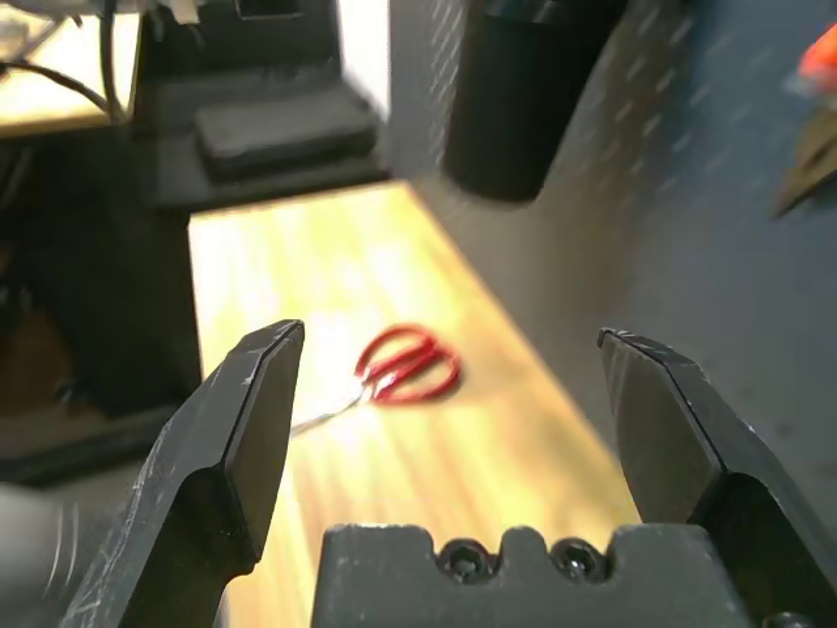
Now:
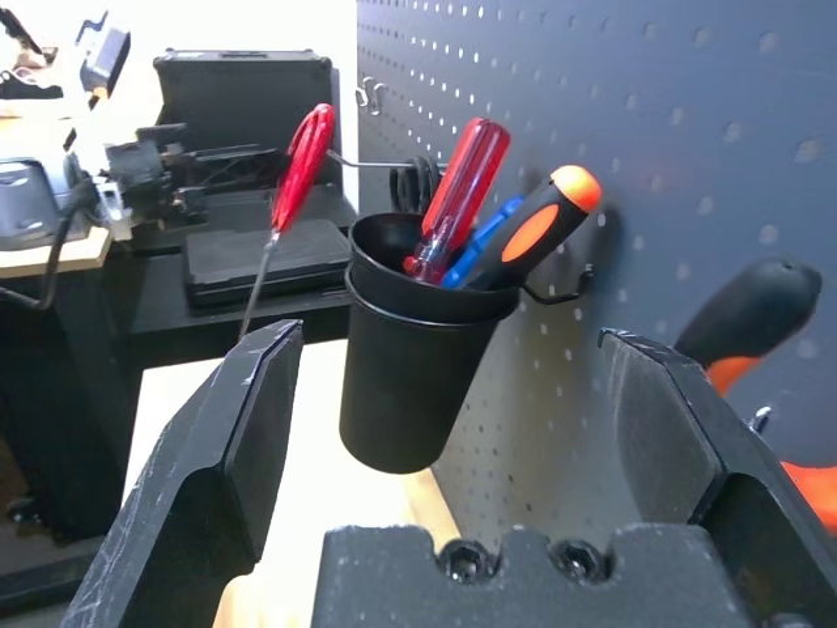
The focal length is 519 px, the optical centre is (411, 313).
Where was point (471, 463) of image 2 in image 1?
[533, 255]
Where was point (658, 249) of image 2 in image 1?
out of view
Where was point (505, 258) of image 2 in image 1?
out of view
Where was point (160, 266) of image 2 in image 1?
[171, 145]
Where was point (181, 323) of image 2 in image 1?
[204, 195]
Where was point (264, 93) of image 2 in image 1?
out of view
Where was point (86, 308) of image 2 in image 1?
[116, 171]
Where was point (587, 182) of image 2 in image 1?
out of view
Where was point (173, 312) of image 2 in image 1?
[195, 183]
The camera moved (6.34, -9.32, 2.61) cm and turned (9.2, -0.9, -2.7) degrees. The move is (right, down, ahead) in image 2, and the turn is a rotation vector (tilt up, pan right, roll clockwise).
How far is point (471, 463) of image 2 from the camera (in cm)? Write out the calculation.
In image 1: (533, 255)
Lens distortion: small
With the camera's turn undone = (533, 255) rotated by (-9.2, 0.9, 2.7) degrees = (542, 345)
Shift in y = 345 − 463 = -118 px
Pixels from centre = 345 − 313 = 32 px
Depth = (focal length × move down − pixels from centre × move ahead) / shift = (519 × (-9.32) − 32 × 2.61) / (-118) = (-4837.08 − 83.52) / (-118) = -4920.6 / (-118) = 41.7 cm
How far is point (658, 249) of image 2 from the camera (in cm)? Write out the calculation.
In image 1: out of view, so can't triangulate
Depth by eye ≈ 19.6 cm
